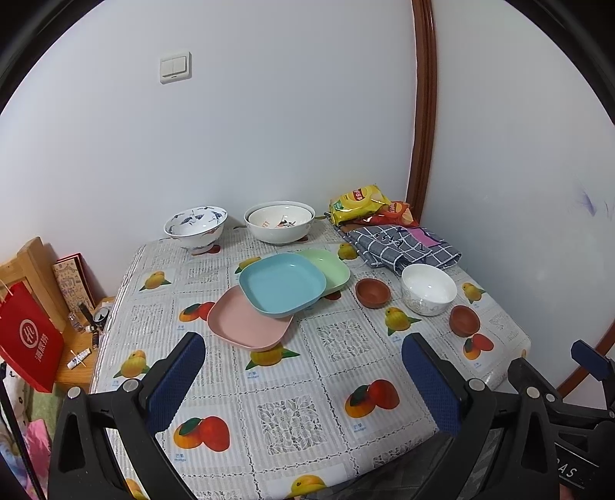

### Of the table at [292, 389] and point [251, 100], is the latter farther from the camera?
yep

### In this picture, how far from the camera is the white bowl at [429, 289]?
Approximately 45.4 centimetres.

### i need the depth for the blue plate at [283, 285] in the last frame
That's 43.7 centimetres.

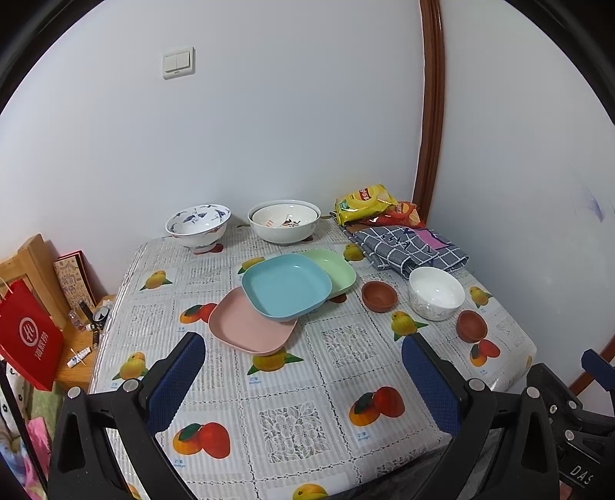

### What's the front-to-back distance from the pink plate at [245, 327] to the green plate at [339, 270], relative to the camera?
About 13.0 centimetres.

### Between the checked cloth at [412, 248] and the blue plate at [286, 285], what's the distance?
Straight line: 34.9 centimetres.

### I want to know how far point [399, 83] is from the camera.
Maybe 56.0 centimetres.

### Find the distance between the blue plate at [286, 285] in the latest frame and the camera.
It's 42.8 centimetres away.

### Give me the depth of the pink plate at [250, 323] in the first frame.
I'd estimate 40.2 centimetres.

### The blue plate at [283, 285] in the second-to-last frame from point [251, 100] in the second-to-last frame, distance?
It comes to 52.0 centimetres.

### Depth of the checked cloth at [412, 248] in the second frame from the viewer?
Roughly 56.4 centimetres.

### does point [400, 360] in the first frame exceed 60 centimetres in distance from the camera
nope

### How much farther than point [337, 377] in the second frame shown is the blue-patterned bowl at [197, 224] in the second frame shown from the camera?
My estimate is 31.3 centimetres.

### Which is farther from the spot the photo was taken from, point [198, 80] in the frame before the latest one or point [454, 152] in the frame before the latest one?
Point [454, 152] in the frame before the latest one, by depth.

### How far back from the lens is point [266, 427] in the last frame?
Around 25.4 centimetres.

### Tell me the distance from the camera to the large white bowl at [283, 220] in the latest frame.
Roughly 69.4 centimetres.

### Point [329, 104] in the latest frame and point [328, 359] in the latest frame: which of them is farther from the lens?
Point [329, 104] in the latest frame lies farther out.

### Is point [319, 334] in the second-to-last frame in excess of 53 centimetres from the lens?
nope

